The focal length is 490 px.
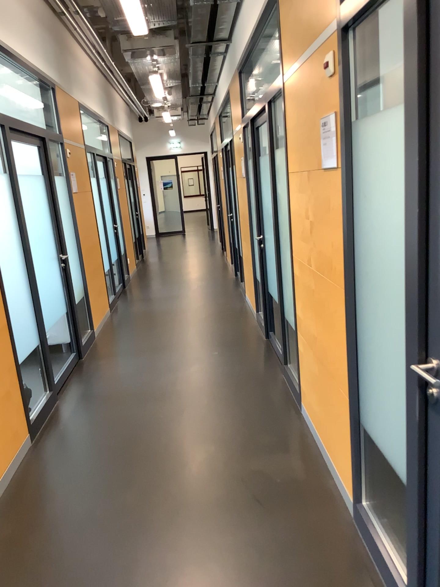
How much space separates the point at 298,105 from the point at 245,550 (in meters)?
2.09

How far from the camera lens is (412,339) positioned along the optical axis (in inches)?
54.8

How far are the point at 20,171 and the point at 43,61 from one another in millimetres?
1446

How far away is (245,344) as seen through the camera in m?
4.72

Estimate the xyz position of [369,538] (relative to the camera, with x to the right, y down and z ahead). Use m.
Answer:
(0.64, 1.08, 2.08)

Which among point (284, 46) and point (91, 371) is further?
point (91, 371)

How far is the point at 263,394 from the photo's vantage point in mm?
3604

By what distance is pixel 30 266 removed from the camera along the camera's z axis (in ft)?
11.5

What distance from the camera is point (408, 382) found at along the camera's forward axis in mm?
1441

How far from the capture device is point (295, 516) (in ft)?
7.49

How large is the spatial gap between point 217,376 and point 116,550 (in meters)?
1.93

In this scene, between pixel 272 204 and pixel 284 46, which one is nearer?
pixel 284 46

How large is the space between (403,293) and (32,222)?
3.01 metres

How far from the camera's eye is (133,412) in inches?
137

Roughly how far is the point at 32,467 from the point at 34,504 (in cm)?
36

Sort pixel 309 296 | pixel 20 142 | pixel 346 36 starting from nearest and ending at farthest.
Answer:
1. pixel 346 36
2. pixel 309 296
3. pixel 20 142

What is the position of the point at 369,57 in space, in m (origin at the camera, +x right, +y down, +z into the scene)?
(0.71, -1.09, 2.30)

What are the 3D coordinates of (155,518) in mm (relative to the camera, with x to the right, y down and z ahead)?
(-305, 1117, 2350)

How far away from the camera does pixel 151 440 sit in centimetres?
308

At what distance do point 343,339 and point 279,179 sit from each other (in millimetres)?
2185

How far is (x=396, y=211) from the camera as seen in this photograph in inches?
56.8

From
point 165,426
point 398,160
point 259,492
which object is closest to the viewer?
point 398,160

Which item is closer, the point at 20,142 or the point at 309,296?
the point at 309,296
